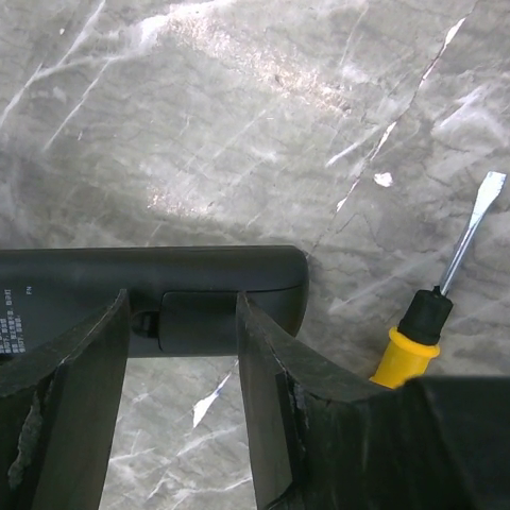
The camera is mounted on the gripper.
Could you estimate how far the remote control at (x=61, y=283) is from the fingertips of the gripper, in centimetres? Digits only.
4.3
How far is the yellow-handled screwdriver at (x=423, y=330) from the end effector fingertips, in centimetres? Digits only.
9.3
What's the range from the camera to the small back cover at (x=194, y=319), in centimetres? Digits only.
15.7
how much do we shift the wrist sideways to center the fingers on the small back cover at (x=194, y=319)
Answer in centimetres.
0.5 to the right
